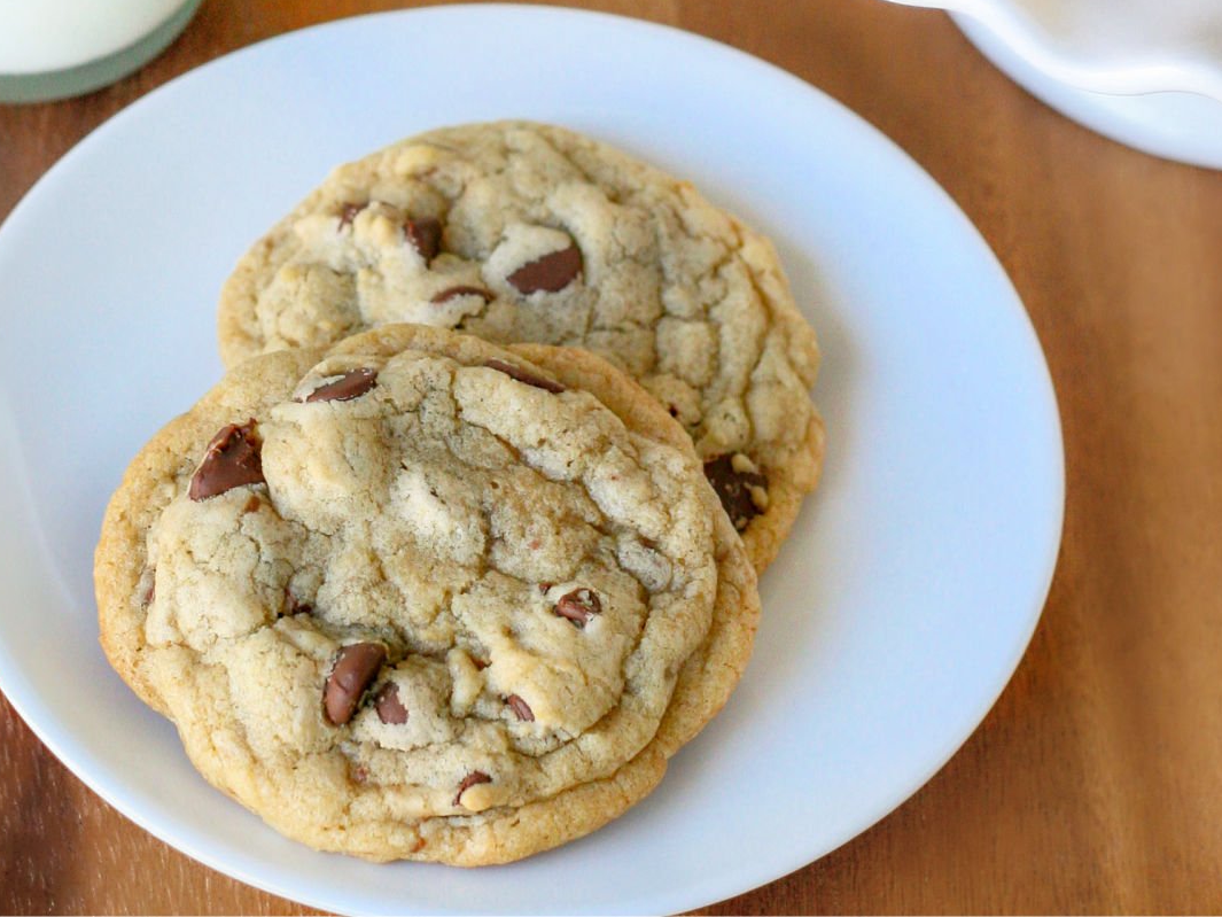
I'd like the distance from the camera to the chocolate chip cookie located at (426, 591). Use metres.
The camera is 0.321 m from the chocolate chip cookie located at (426, 591).
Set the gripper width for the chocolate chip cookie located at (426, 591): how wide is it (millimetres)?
95 mm or so.
